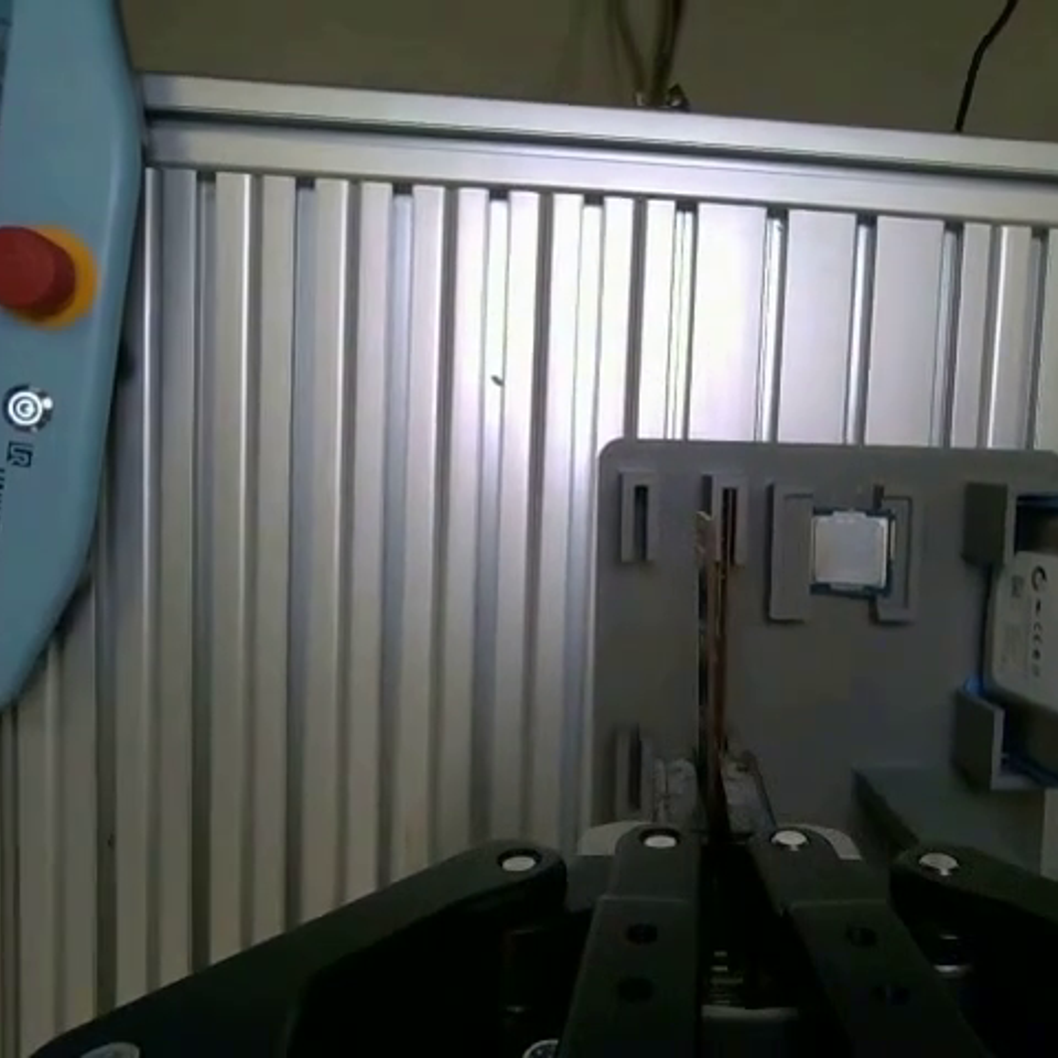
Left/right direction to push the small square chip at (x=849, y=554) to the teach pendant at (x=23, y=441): left.
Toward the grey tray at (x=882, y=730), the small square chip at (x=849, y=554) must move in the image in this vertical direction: down.
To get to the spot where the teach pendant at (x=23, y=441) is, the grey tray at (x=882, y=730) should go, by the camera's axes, 341 millimetres to the left, 122 millimetres up and 59 millimetres back.
